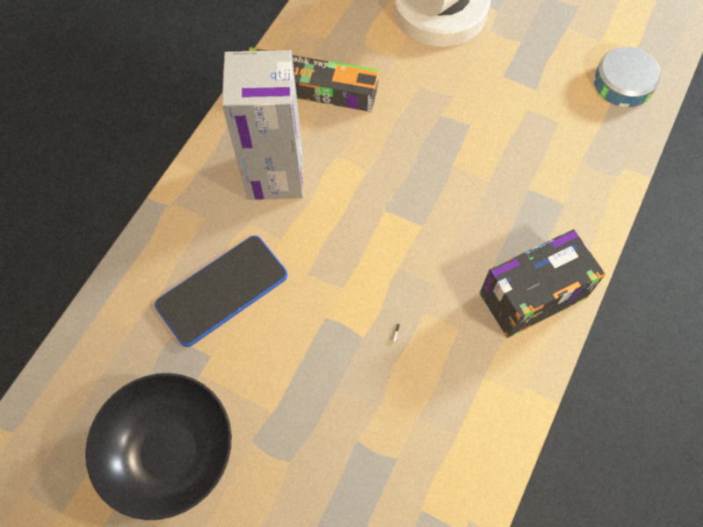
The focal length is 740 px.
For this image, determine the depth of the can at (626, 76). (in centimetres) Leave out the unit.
101.7
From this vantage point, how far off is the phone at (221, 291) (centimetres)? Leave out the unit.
91.6
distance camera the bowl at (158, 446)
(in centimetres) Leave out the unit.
84.3
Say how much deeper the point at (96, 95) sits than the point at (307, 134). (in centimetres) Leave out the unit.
79.0
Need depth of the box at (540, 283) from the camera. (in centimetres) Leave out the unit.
84.7
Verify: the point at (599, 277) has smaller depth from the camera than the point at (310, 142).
yep
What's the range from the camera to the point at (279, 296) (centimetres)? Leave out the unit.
92.2
